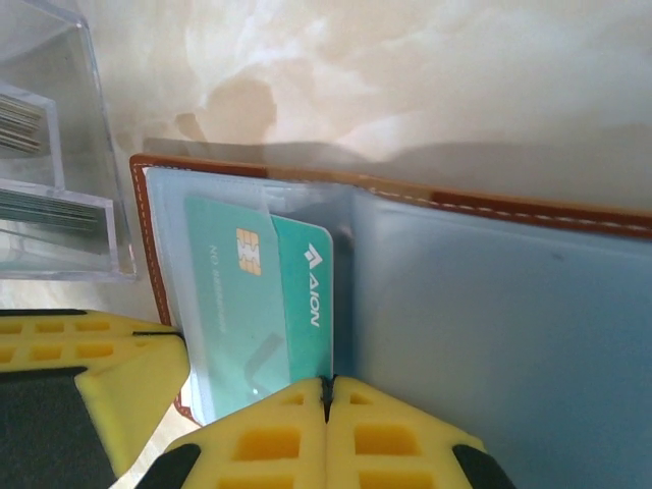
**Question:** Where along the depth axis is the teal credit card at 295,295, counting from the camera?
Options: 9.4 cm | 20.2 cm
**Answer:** 9.4 cm

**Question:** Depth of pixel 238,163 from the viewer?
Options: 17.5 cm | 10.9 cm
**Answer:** 10.9 cm

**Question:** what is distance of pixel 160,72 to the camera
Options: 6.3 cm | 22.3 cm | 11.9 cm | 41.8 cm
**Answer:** 11.9 cm

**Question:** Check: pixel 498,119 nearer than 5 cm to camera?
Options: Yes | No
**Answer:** No

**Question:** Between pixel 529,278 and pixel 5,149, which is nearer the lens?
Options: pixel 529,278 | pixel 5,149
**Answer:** pixel 529,278

